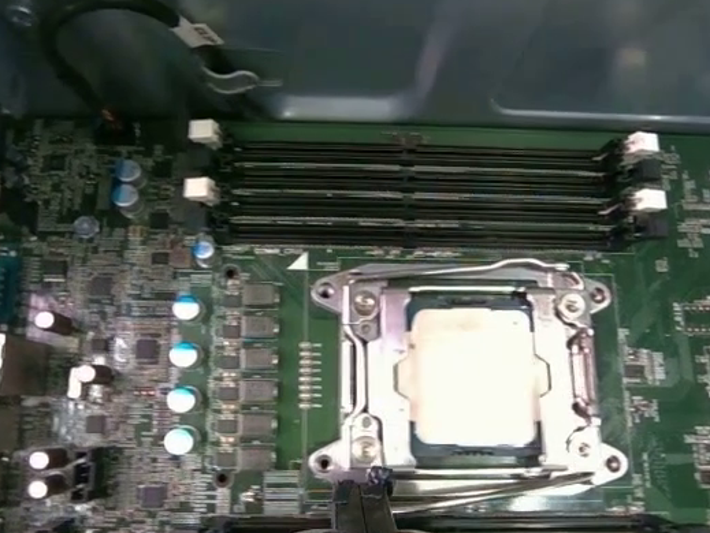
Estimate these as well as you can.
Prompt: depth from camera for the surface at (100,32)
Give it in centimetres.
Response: 15.3 cm.

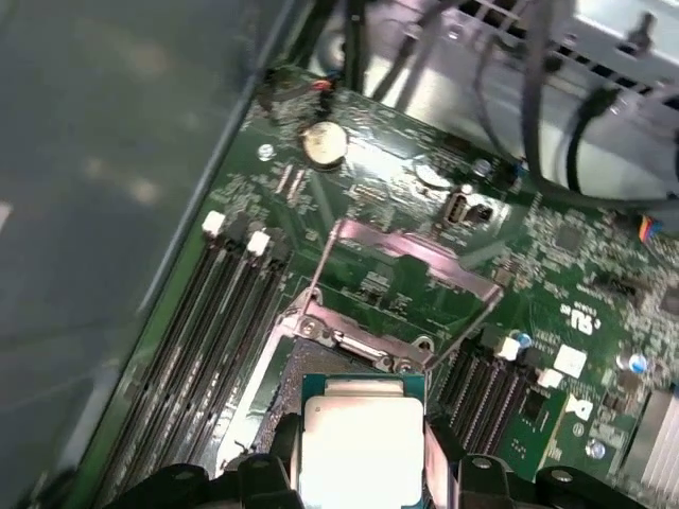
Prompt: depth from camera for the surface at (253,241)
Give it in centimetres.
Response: 17.5 cm.

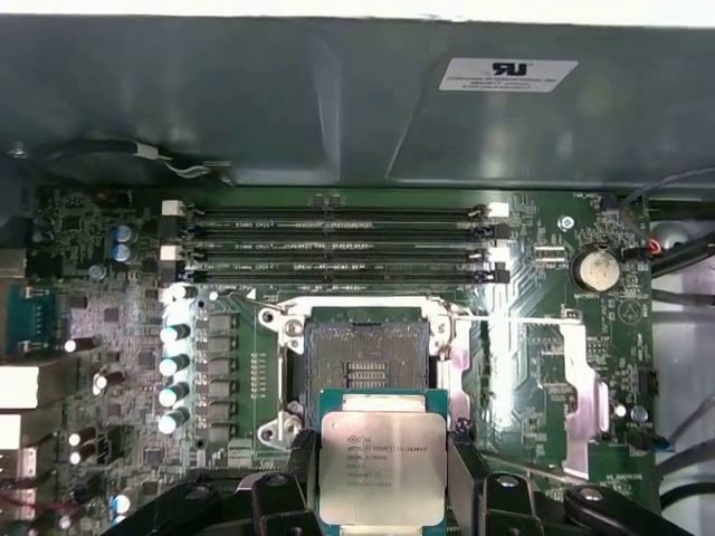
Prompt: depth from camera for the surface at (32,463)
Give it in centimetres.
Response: 19.3 cm.

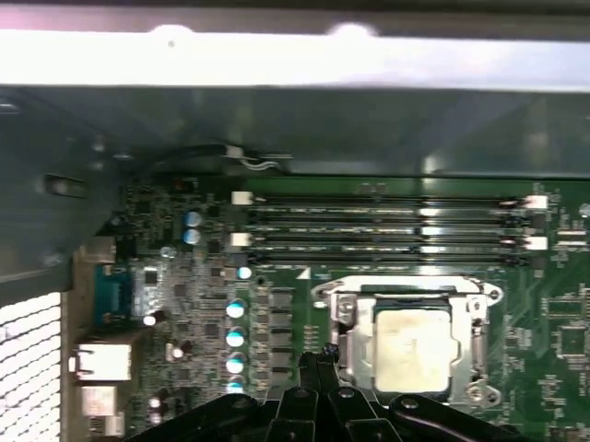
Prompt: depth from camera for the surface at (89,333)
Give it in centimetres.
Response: 17.6 cm.

